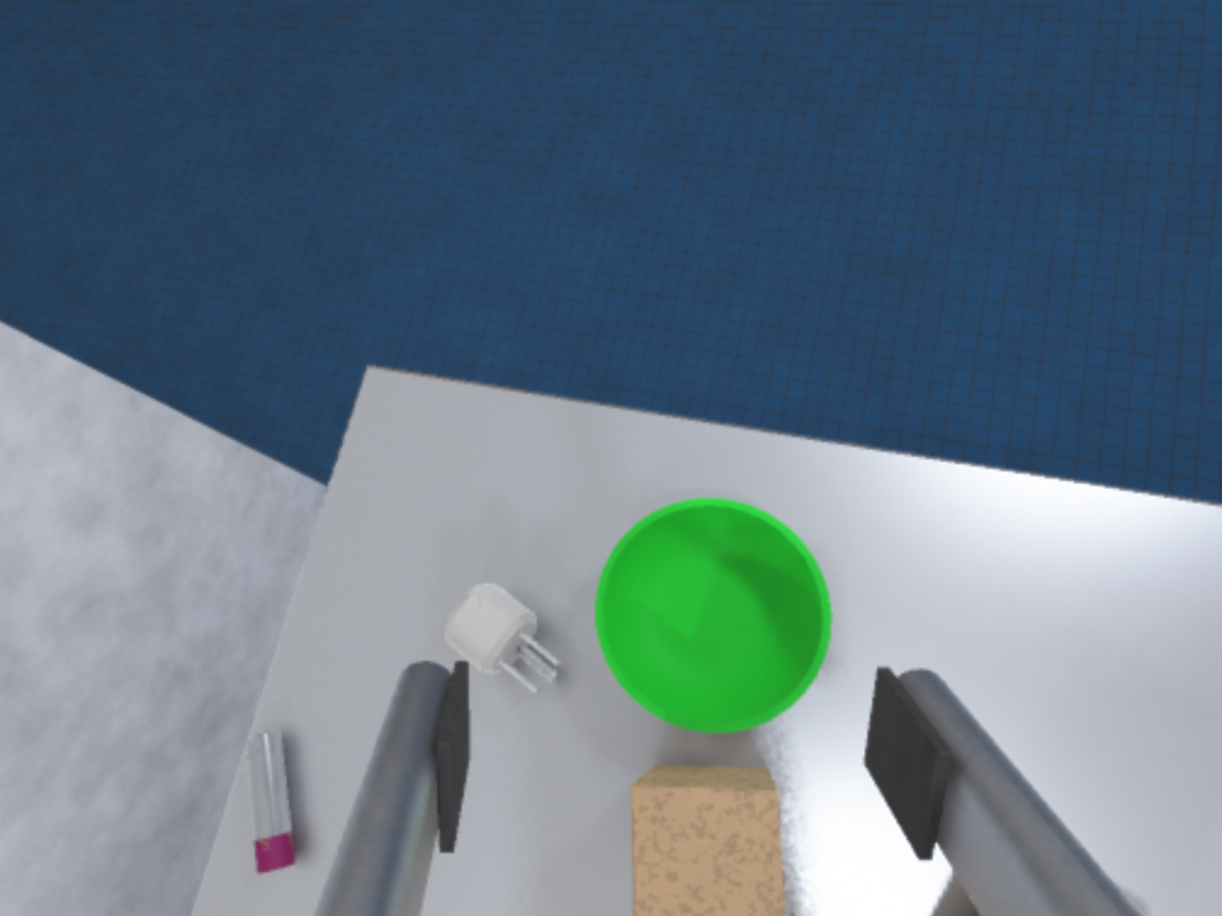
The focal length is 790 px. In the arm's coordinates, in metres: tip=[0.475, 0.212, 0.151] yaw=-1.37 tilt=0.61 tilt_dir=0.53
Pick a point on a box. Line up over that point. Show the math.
Box: at (710, 909)
Where the gripper would land if lowered straight down: (704, 702)
Offset right in the picture ≈ 0.002 m
Offset up in the picture ≈ -0.054 m
Picture right, in the arm's axes = (cos(yaw), sin(yaw)) = (cos(-1.37), sin(-1.37)) = (0.199, -0.980)
Picture up, in the arm's axes = (-sin(yaw), cos(yaw)) = (0.980, 0.199)
Move = offset right · picture right + offset up · picture up = 0.002 · (0.199, -0.980) + (-0.054) · (0.980, 0.199) = (-0.053, -0.013) m
Goal = tip + move = (0.475, 0.212) + (-0.053, -0.013) = (0.422, 0.199) m
Distance to move = √((-0.053)² + (-0.013)²) = 0.055 m
Lined up before moving (within 0.02 m)? 0.055 ≥ 0.02, so no
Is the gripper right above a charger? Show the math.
Charger: at (496, 635)
Where the gripper would land if lowered straight down: (704, 702)
Offset right in the picture ≈ -0.073 m
Offset up in the picture ≈ 0.023 m
Picture right, in the arm's axes = (cos(yaw), sin(yaw)) = (cos(-1.37), sin(-1.37)) = (0.199, -0.980)
Picture up, in the arm's axes = (-sin(yaw), cos(yaw)) = (0.980, 0.199)
Move = offset right · picture right + offset up · picture up = -0.073 · (0.199, -0.980) + 0.023 · (0.980, 0.199) = (0.008, 0.076) m
Goal = tip + move = (0.475, 0.212) + (0.008, 0.076) = (0.483, 0.288) m
Distance to move = √(0.008² + 0.076²) = 0.076 m
Lined up (within 0.02 m)? 0.076 ≥ 0.02, so no
